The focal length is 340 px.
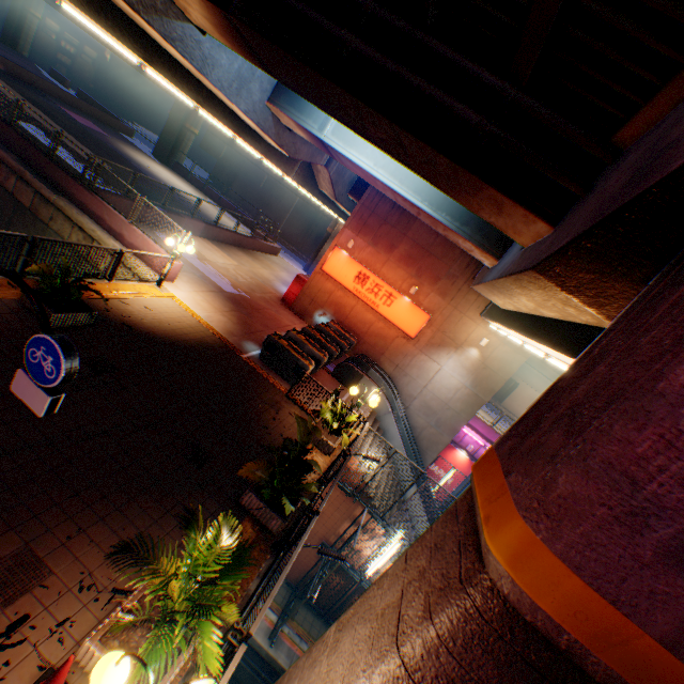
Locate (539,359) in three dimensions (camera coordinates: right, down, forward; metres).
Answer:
(23.75, 2.12, 41.19)

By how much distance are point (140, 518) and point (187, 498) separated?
920mm

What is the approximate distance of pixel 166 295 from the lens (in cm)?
1280

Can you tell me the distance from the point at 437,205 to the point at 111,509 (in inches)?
441

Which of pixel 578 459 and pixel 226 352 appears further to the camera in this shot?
pixel 226 352

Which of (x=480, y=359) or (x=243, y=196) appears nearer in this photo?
(x=480, y=359)

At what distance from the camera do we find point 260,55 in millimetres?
7426

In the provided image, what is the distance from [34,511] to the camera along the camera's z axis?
4.97 metres

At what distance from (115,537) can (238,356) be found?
24.4ft

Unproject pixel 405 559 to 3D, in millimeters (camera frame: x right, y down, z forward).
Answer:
(674, 2304, 3623)

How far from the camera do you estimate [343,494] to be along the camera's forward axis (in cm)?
1230

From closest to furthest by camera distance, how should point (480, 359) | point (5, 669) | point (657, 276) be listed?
point (657, 276), point (5, 669), point (480, 359)

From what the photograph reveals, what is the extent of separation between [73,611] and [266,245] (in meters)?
28.0

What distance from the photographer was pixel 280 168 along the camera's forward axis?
17438 millimetres

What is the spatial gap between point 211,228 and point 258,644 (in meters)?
21.4

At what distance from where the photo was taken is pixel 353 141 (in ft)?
37.3

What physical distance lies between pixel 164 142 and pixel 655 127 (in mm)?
44289

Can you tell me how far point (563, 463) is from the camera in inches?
89.1

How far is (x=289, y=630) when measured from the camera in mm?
11906

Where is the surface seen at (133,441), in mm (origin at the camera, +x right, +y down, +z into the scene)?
(-4200, 2009, 6875)

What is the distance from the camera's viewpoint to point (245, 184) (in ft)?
154

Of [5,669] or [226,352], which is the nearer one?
[5,669]

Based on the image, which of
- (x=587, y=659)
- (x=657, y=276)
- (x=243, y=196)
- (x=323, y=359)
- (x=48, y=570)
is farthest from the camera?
(x=243, y=196)
